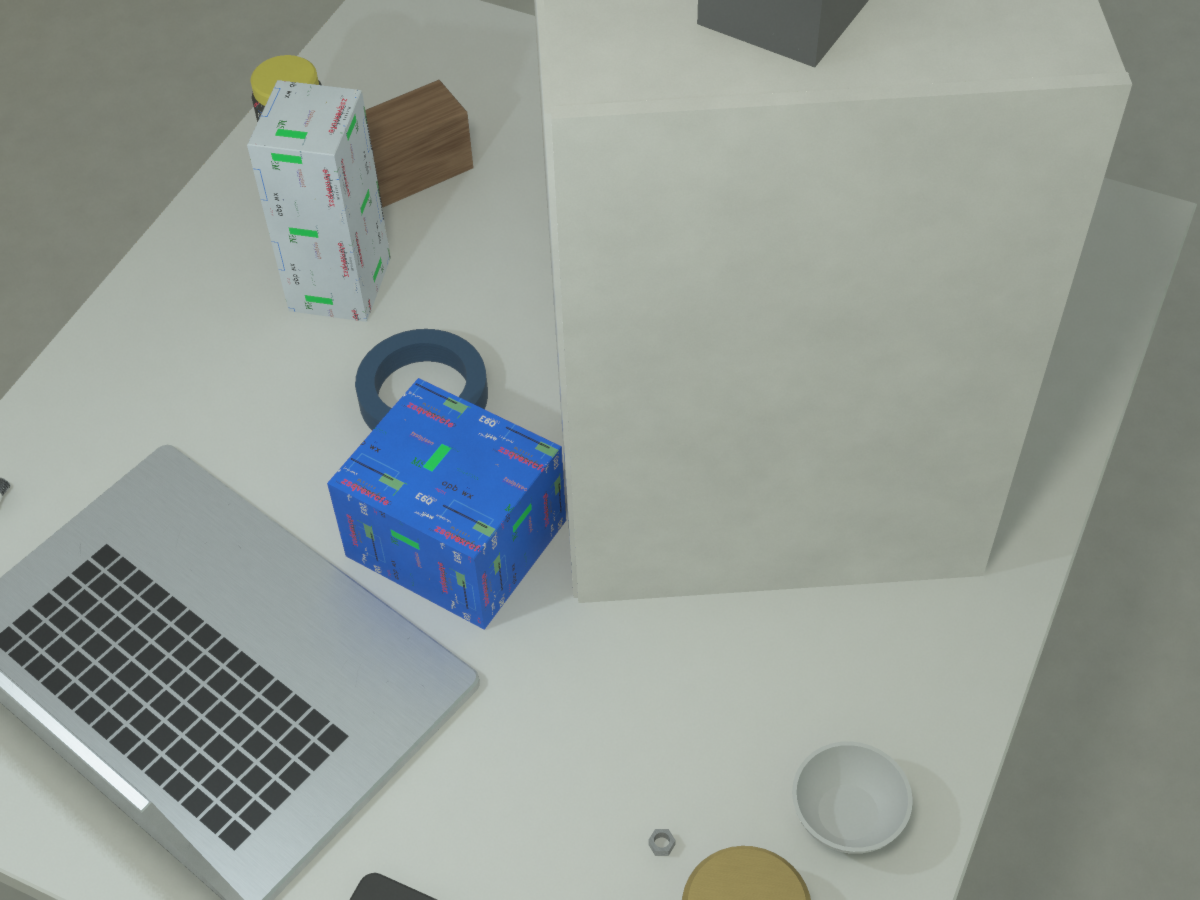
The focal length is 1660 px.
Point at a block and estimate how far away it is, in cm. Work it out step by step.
Location: (418, 141)
Edges: (398, 96), (435, 184)
Apparent span = √((435 − 398)² + (184 − 96)²) = 95 px
Physical span ≈ 8.6 cm
Depth = focal length × physical span ÷ apparent span = 1660 × 8.6 ÷ 95 = 150.3 cm
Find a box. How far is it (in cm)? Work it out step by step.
Location: (450, 501)
Edges: (356, 449), (544, 549)
Apparent span = √((544 − 356)² + (549 − 449)²) = 213 px
Physical span ≈ 16.4 cm
Depth = focal length × physical span ÷ apparent span = 1660 × 16.4 ÷ 213 = 127.8 cm
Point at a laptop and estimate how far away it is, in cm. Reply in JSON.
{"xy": [216, 674], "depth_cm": 121.6}
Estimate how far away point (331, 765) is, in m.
1.171
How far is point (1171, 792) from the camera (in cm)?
205.3
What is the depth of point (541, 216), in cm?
151.1
